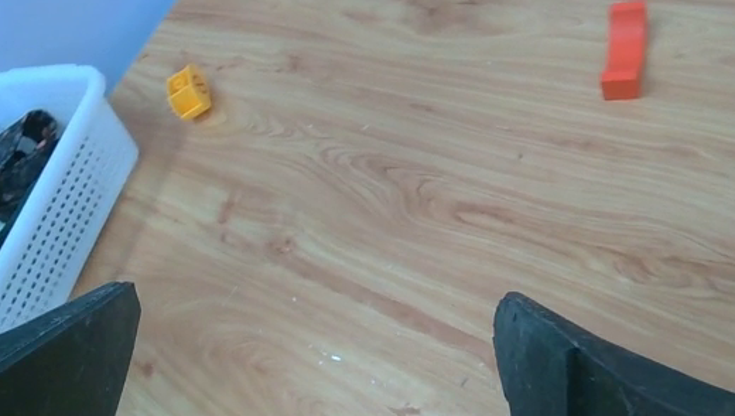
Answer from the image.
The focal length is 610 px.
Question: Does the spot at [523, 333] lie farther from the camera than the spot at [235, 176]?
A: No
B: Yes
Answer: A

Question: Relative to the camera, is the spot at [177, 299] farther off than the spot at [362, 365]?
A: Yes
B: No
Answer: A

Question: I'd like the distance from the camera to the spot at [122, 350].
A: 14 inches
B: 3 inches
C: 9 inches
D: 5 inches
Answer: D

Question: For my depth test, please say which of the spot at [526, 101] and the spot at [636, 317] is the farther object.
A: the spot at [636, 317]
B: the spot at [526, 101]
Answer: B

